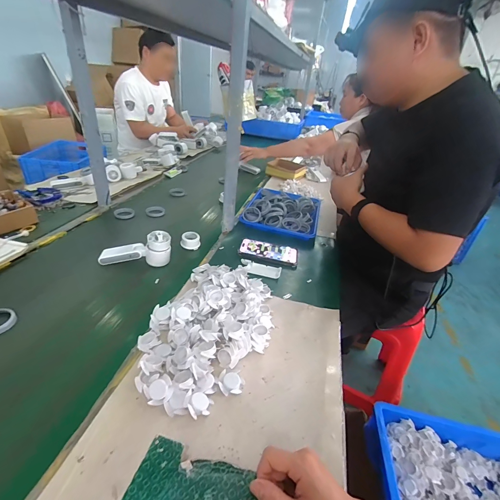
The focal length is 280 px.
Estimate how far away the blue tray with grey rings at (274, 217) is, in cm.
97.7
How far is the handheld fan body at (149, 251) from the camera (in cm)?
69.3
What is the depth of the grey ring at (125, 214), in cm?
92.0
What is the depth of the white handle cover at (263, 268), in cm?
71.2
